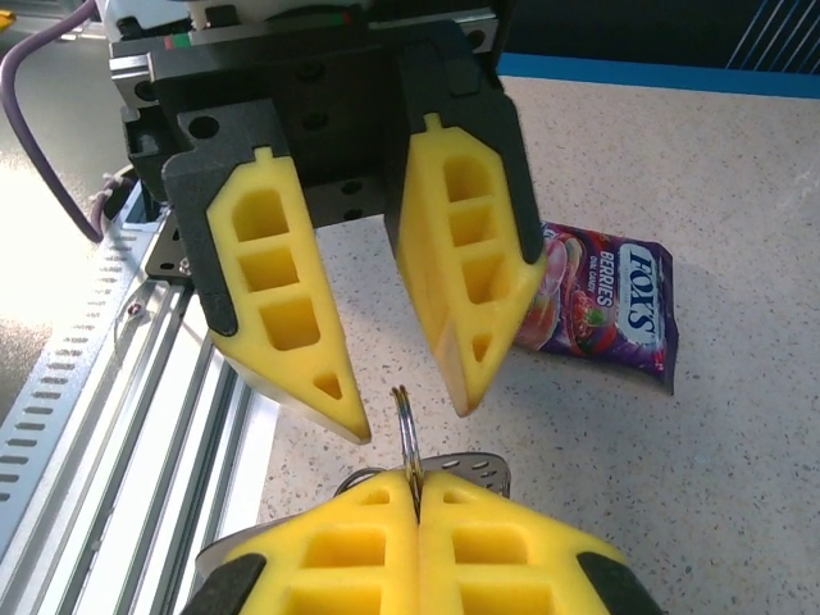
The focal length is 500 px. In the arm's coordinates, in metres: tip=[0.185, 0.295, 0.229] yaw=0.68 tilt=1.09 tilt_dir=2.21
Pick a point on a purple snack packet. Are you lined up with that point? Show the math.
Purple snack packet: at (602, 306)
Where the gripper would land if lowered vertically: (386, 614)
Error right in the image ≈ 0.148 m
Error up in the image ≈ 0.189 m
Image right, in the arm's axes = (cos(yaw), sin(yaw)) = (cos(0.68), sin(0.68)) = (0.778, 0.629)
Image up, in the arm's axes = (-sin(yaw), cos(yaw)) = (-0.629, 0.778)
Move = error right · image right + error up · image up = 0.148 · (0.778, 0.629) + 0.189 · (-0.629, 0.778) = (-0.004, 0.240) m
Goal = tip + move = (0.185, 0.295) + (-0.004, 0.240) = (0.181, 0.535) m
Length of the move = √((-0.004)² + 0.240²) = 0.240 m
Lined up (within 0.02 m)? 0.240 ≥ 0.02, so no
